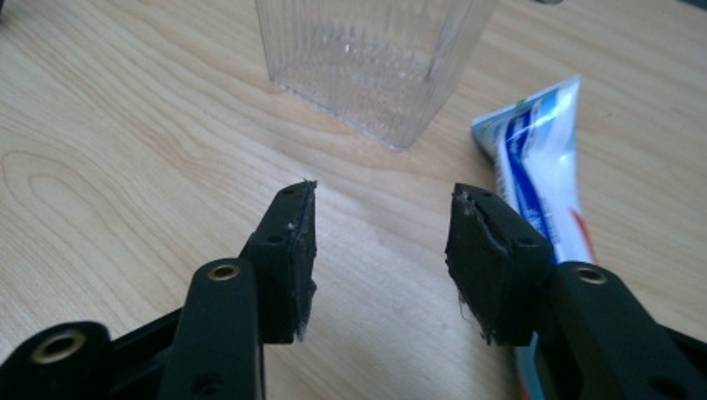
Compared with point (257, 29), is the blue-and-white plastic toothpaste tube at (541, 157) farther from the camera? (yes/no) No.
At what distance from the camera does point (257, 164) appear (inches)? About 7.4 in from the camera.
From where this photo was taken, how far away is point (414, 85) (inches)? 6.5 in from the camera.
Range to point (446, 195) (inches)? 7.5 in or so.
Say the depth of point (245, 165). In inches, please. Roughly 7.4 in.
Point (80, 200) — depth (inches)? About 6.6 in.
